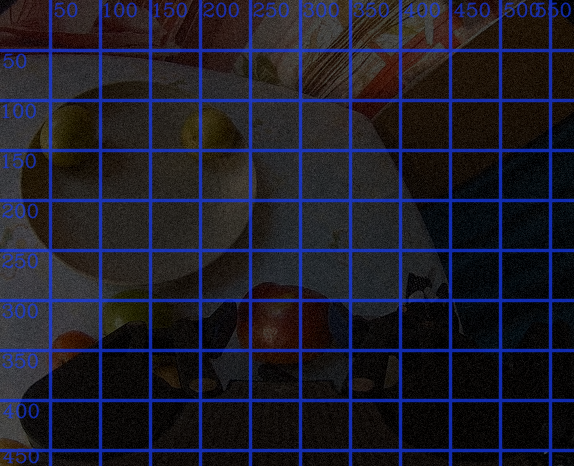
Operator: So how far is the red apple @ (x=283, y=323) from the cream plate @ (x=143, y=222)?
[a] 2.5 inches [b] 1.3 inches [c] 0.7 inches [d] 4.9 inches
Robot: d
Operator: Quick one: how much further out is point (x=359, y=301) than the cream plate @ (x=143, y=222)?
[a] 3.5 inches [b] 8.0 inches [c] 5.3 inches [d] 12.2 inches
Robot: a
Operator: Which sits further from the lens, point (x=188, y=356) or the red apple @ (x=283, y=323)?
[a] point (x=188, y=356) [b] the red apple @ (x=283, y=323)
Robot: b
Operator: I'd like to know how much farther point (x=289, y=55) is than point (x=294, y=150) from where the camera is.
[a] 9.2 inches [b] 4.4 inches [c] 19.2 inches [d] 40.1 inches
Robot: b
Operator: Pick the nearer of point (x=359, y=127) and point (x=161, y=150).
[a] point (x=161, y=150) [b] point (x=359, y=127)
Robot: a
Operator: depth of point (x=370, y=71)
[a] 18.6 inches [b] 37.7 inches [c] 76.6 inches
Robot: a
